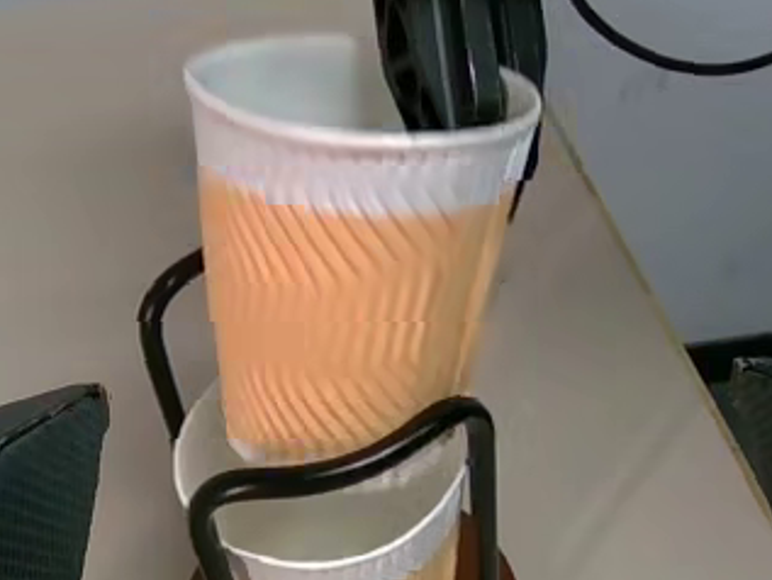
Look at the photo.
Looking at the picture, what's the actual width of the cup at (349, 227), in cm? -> About 5.9 centimetres
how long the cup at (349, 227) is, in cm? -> About 8.4 centimetres
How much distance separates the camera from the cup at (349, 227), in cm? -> About 17.1 centimetres
